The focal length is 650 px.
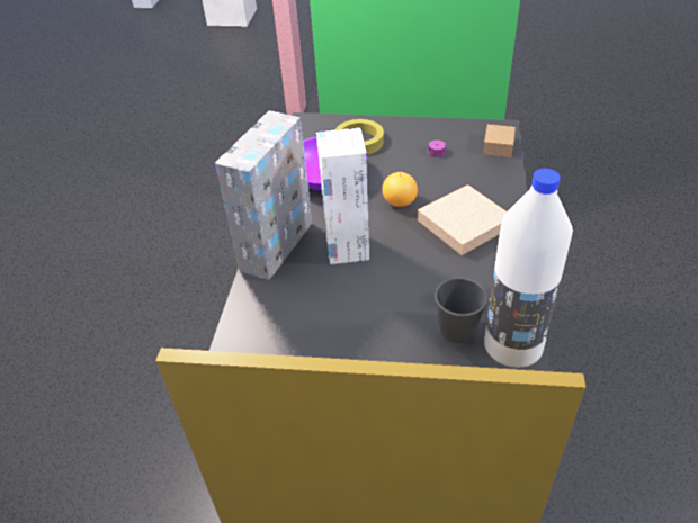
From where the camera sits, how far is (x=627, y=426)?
5.335 ft

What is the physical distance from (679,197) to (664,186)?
2.92 inches

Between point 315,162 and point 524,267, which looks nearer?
point 524,267

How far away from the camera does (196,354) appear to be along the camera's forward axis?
2.746ft

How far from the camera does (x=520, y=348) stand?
3.003 ft

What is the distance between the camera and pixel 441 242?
45.30 inches

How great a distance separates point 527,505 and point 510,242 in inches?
17.31

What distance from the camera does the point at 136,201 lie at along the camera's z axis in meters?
2.399

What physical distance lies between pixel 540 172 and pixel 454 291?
0.277 metres

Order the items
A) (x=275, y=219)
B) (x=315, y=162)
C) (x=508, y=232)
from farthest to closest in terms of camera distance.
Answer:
(x=315, y=162)
(x=275, y=219)
(x=508, y=232)

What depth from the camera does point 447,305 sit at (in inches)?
39.39

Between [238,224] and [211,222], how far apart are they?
1.297 metres

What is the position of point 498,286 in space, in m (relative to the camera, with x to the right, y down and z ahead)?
(0.201, 0.033, 0.871)

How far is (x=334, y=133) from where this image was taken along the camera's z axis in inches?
40.00

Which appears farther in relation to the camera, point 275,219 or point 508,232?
point 275,219

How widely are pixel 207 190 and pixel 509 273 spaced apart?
1.774m

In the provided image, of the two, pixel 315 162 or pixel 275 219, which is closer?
pixel 275 219

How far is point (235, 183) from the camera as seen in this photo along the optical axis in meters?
0.978

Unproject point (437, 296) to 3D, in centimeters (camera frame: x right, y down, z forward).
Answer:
(13.1, 5.2, 96.3)

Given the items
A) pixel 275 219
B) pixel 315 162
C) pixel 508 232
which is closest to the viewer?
pixel 508 232

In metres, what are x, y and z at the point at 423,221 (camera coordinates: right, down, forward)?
(0.136, -0.074, 1.179)

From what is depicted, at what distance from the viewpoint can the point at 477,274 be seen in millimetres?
1087

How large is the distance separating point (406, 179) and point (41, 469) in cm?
116.4
